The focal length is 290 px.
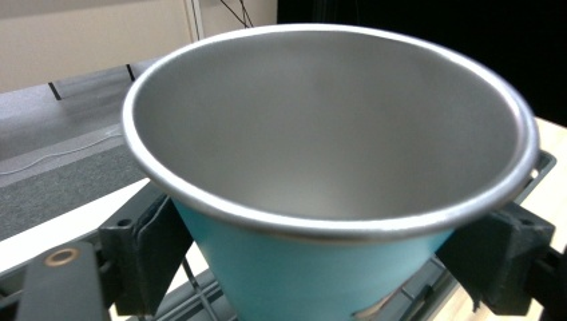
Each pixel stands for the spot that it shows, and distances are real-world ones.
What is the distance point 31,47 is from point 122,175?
575 millimetres

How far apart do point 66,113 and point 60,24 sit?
0.692 metres

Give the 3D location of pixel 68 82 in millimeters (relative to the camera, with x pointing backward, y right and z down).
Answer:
(-1901, -1419, -519)

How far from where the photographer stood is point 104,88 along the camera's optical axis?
72.69 inches

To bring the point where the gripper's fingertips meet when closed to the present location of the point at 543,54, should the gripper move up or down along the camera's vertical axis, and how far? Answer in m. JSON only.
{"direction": "up", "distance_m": 0.222}

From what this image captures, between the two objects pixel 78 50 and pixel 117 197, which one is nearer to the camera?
pixel 117 197

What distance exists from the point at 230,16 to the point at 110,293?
163.1 centimetres

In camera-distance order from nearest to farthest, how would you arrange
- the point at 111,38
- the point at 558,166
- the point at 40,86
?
1. the point at 558,166
2. the point at 111,38
3. the point at 40,86

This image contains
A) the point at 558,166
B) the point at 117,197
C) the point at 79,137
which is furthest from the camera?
the point at 79,137

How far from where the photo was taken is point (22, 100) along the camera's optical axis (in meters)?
1.720

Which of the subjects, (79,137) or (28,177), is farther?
(79,137)

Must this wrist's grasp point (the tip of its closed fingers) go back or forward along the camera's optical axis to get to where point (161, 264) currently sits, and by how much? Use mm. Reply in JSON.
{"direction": "back", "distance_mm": 39}

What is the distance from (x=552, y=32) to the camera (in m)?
0.558

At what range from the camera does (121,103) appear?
170.6 centimetres

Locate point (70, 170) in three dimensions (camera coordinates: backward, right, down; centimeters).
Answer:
(-126.8, -94.0, 4.3)

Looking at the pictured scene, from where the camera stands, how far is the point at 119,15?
3.921ft

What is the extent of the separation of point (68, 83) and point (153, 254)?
7.688 ft

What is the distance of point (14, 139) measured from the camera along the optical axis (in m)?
1.431

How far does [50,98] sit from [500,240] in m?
2.270

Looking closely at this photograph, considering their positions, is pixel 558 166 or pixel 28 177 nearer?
pixel 558 166

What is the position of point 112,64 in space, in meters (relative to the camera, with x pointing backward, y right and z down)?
(-1.273, -0.754, -0.424)

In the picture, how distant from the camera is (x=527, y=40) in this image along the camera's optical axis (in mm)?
597

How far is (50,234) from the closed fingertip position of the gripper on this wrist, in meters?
0.231

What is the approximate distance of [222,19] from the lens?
1467 mm

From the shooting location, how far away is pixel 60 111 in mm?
1632

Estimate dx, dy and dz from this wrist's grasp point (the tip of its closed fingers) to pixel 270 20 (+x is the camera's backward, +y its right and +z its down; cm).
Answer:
(-149.1, -8.1, -78.4)
